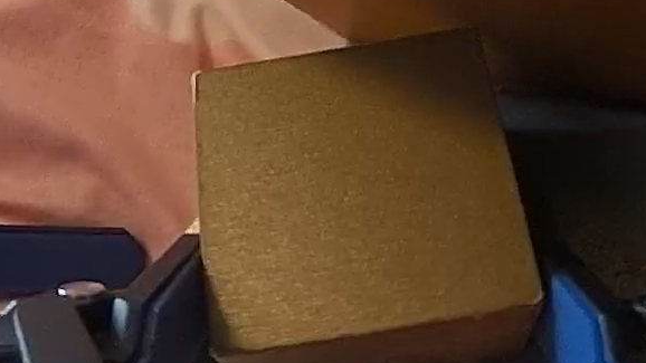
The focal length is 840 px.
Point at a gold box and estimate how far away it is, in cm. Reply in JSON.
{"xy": [358, 200], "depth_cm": 13.4}
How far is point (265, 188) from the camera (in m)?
0.137
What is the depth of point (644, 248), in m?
0.160
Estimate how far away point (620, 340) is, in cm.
9.5
